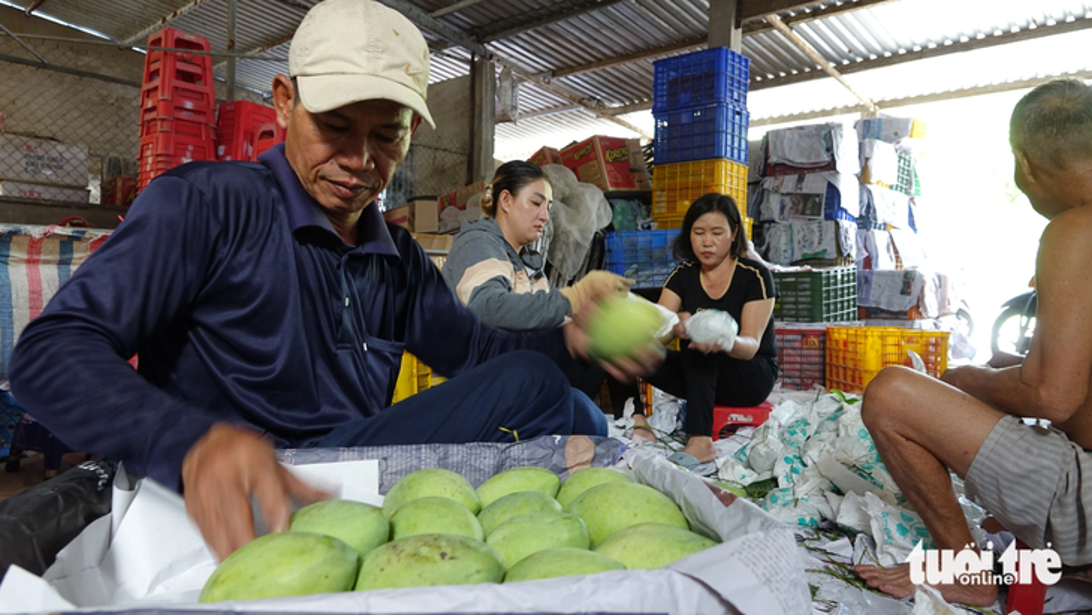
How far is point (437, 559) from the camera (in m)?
0.686
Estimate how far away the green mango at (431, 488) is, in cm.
97.8
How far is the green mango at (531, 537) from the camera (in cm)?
80.8
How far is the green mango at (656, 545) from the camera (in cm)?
76.4
